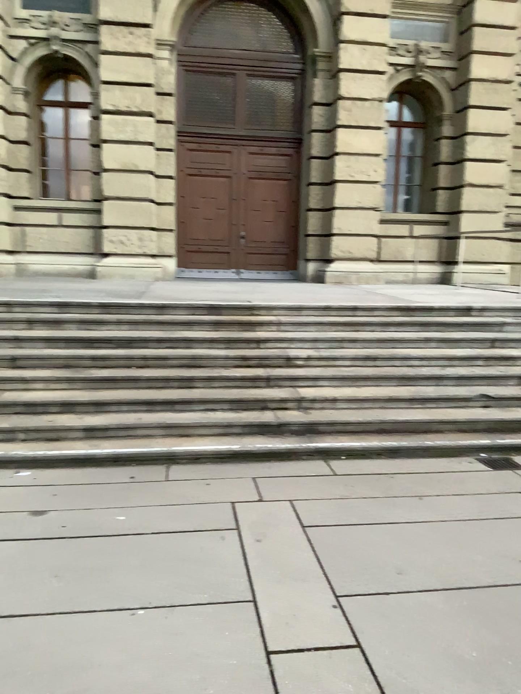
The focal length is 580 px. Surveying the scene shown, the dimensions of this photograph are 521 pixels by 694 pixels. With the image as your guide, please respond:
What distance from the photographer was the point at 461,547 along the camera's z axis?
10.7ft

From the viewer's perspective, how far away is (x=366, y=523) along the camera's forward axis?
3.56 m

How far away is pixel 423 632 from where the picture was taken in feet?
8.23

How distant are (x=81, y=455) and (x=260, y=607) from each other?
8.00 feet

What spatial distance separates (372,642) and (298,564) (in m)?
0.68

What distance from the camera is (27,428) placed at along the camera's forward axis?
4785 mm

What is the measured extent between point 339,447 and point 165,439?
147 cm

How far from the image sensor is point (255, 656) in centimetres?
233

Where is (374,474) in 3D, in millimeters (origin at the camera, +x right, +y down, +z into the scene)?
(875, 1029, 4383)

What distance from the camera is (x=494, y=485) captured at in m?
4.19

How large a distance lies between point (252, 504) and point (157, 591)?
3.72ft

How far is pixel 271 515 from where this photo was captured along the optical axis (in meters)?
3.64

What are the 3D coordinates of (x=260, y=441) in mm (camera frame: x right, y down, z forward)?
(9, 875, 4910)

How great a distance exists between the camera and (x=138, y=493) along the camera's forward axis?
3.94 meters

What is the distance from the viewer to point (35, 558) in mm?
3049

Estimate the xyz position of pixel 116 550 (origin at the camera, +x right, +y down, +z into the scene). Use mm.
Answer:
(-781, 1156, 3152)

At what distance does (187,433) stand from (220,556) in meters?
1.91
